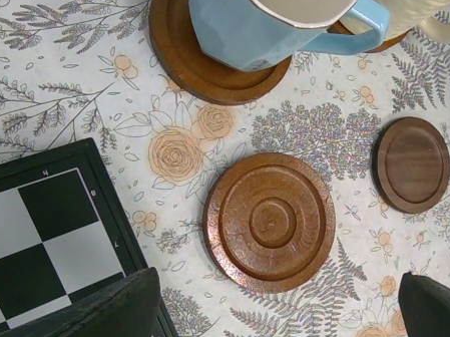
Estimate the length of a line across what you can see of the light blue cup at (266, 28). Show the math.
True size ~ 12.0 cm
Edges: (194, 28), (386, 28)
Size in the image = 386 - 194 = 192 px
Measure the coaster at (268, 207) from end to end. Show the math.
True size ~ 10.8 cm
Edges: (270, 153), (270, 292)
Size in the image = 292 - 153 = 139 px
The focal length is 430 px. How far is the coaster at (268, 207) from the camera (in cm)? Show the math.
Distance from the camera = focal length * true size / size in the image = 430 * 10.8 / 139 = 33.4 cm
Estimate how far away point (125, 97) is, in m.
0.298
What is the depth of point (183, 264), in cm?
31.9
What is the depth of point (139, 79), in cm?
30.2
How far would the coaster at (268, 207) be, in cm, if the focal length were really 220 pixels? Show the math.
Distance from the camera = focal length * true size / size in the image = 220 * 10.8 / 139 = 17.1 cm
